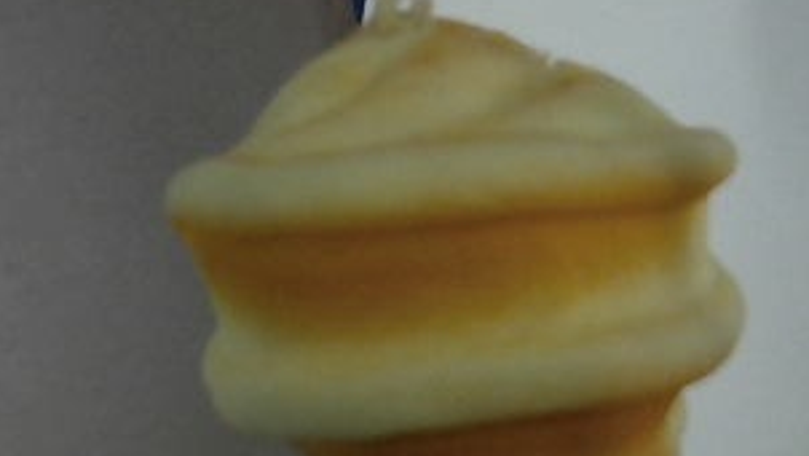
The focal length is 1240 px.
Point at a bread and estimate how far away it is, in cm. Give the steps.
Location: (475, 299)
Opposite edges: (306, 454), (640, 94)
Span in the image = sqrt((640 - 306)**2 + (454 - 94)**2) = 491 px
True span ~ 4.9 cm
Depth = focal length * true span / span in the image = 1240 * 4.9 / 491 = 12.4 cm
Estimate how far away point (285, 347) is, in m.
0.12
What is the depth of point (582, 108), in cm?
12.2
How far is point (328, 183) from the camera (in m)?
0.12
